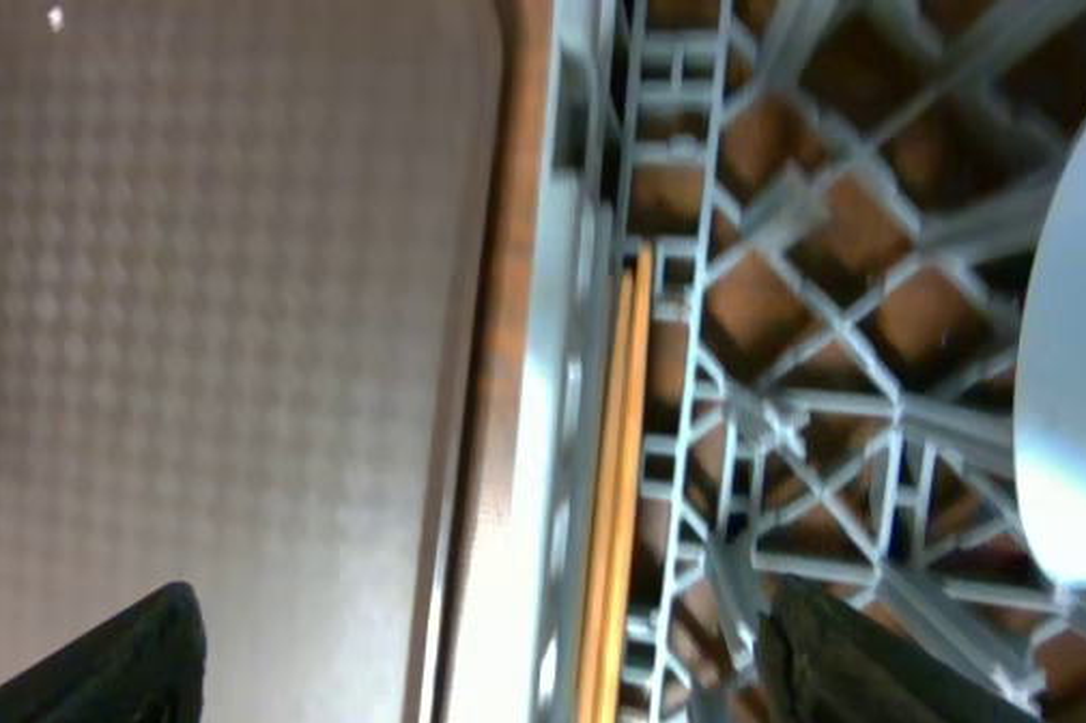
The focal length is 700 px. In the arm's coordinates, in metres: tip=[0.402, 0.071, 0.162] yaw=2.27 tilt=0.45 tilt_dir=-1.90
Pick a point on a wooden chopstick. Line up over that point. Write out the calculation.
Wooden chopstick: pixel (624, 495)
Spot straight below the gripper: (545, 520)
Gap right in the picture ~ 0.015 m
Gap up in the picture ~ -0.009 m (as if seen from straight overhead; perspective puts the point's pixel above the landing spot)
Picture right, in the arm's axes = (cos(yaw), sin(yaw)) = (cos(2.27), sin(2.27)) = (-0.644, 0.765)
Picture up, in the arm's axes = (-sin(yaw), cos(yaw)) = (-0.765, -0.644)
Move = gap right * picture right + gap up * picture up = 0.015 * (-0.644, 0.765) + (-0.009) * (-0.765, -0.644) = (-0.003, 0.017) m
Target = tip + move = (0.402, 0.071) + (-0.003, 0.017) = (0.399, 0.088) m
Distance to move = sqrt((-0.003)**2 + 0.017**2) = 0.017 m
Already lined up (within 0.02 m)? 0.017 < 0.02, so yes
